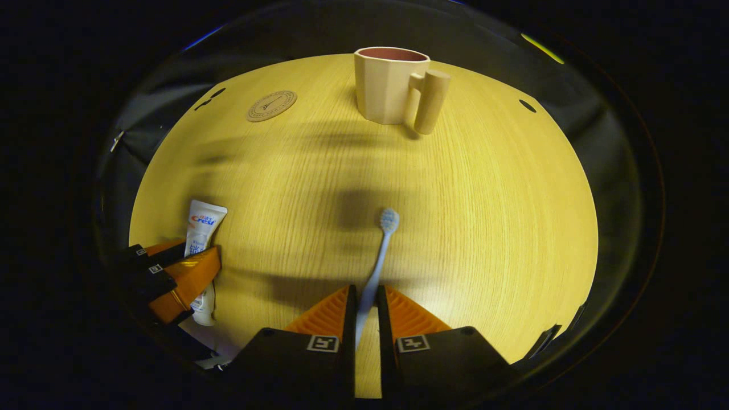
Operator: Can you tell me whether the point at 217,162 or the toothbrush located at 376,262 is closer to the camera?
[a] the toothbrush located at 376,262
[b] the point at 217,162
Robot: a
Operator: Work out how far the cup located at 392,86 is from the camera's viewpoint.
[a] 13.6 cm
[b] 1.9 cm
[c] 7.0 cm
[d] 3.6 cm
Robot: a
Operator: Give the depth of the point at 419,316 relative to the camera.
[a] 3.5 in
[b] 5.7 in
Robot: a
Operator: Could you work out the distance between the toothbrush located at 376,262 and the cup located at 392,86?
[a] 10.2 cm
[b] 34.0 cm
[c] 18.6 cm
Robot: c
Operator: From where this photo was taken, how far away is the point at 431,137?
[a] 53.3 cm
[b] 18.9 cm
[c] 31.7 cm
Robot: b
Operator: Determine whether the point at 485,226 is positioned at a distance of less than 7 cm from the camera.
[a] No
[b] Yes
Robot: a
